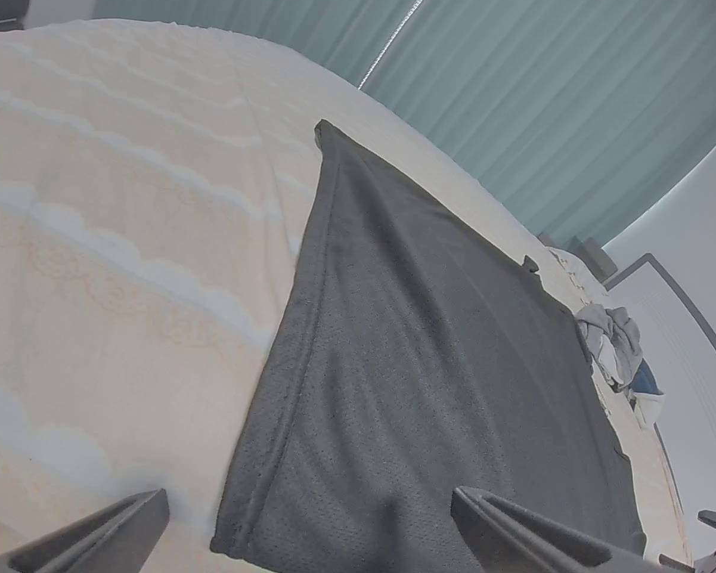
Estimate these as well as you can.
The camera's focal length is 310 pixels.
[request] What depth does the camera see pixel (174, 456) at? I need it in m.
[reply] ~0.077 m.
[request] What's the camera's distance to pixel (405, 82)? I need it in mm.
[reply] ~1462 mm.
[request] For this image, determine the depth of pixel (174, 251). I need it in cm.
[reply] ~12.4 cm.
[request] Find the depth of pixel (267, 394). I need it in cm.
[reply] ~10.7 cm.
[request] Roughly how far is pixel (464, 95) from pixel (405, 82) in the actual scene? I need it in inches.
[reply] ~11.8 in.
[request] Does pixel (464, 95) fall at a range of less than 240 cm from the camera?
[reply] Yes.
